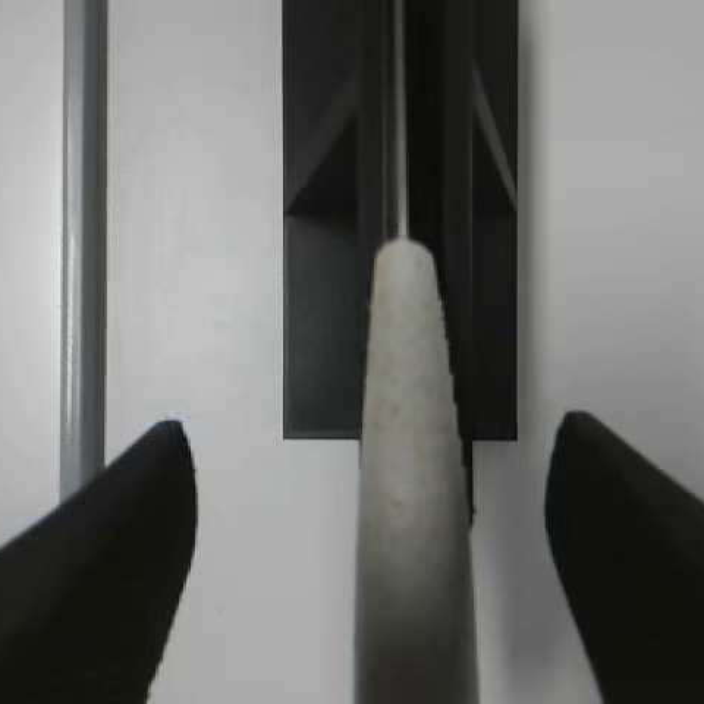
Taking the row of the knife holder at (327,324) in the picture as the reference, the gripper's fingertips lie below it.
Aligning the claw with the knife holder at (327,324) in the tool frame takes 1.3 centimeters left and 2.4 centimeters down.
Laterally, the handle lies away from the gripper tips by 0.6 centimeters right.
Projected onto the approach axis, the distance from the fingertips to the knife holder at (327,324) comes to 11.5 centimeters.
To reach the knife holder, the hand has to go left.
